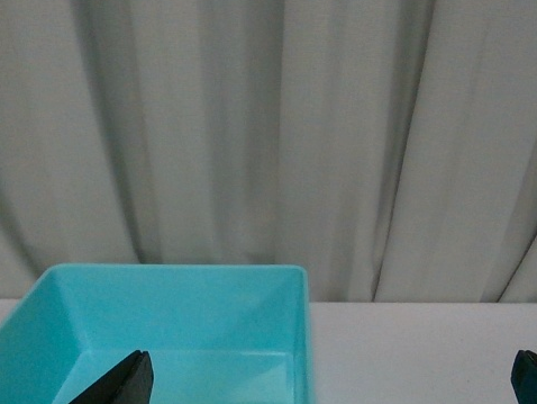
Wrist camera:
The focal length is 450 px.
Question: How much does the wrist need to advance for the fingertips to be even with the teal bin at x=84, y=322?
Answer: 27.7 cm.

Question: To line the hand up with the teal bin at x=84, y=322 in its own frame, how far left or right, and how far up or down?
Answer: Left: 20.8 cm and down: 20.7 cm.

